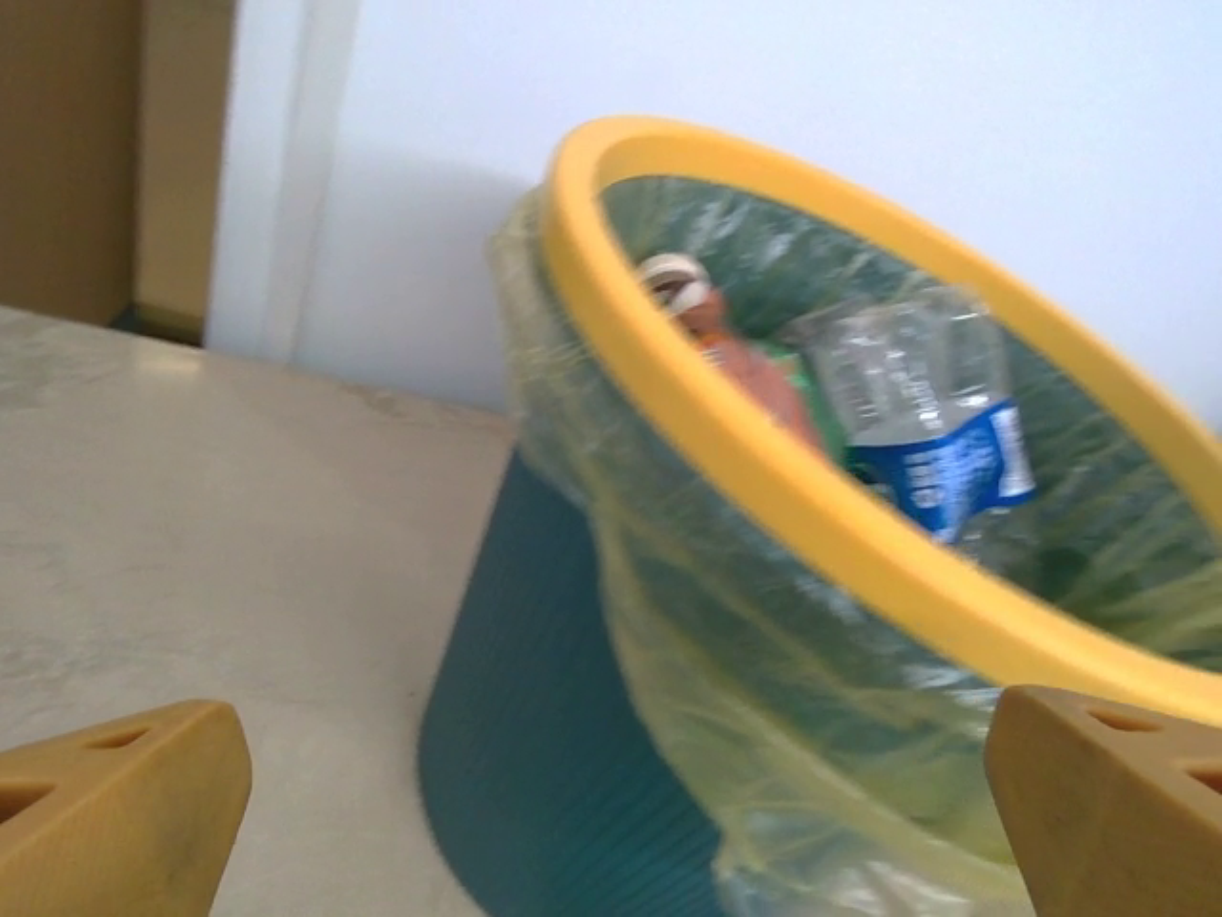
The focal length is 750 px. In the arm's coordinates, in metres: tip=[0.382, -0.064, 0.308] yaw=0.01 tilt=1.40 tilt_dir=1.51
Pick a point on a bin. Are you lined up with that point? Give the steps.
Bin: at (816, 658)
Where the gripper would land if lowered vertically: below the image
Offset right in the image: about 0.054 m
Offset up in the image: about 0.042 m
Image right, in the arm's axes = (cos(yaw), sin(yaw)) = (cos(0.01), sin(0.01)) = (1.000, 0.010)
Image up, in the arm's axes = (-sin(yaw), cos(yaw)) = (-0.010, 1.000)
Move = offset right * image right + offset up * image up = 0.054 * (1.000, 0.010) + 0.042 * (-0.010, 1.000) = (0.054, 0.043) m
Goal = tip + move = (0.382, -0.064) + (0.054, 0.043) = (0.436, -0.021) m
Length of the move = sqrt(0.054^2 + 0.043^2) = 0.069 m
Lined up (within 0.02 m)? 0.069 >= 0.02, so no
